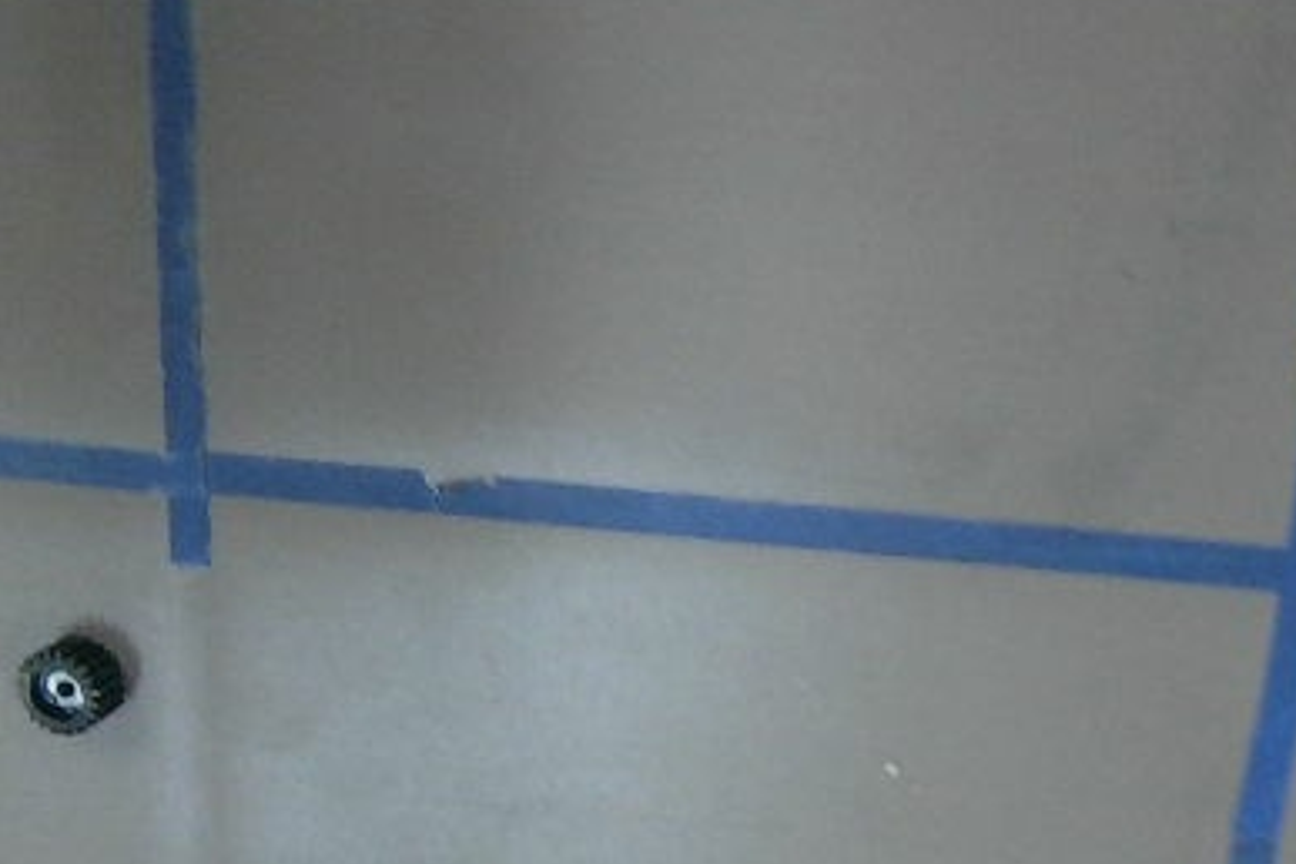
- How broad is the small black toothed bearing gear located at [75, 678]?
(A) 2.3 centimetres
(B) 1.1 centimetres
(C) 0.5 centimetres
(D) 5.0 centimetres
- A
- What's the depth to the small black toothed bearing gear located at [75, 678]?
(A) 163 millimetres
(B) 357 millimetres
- B
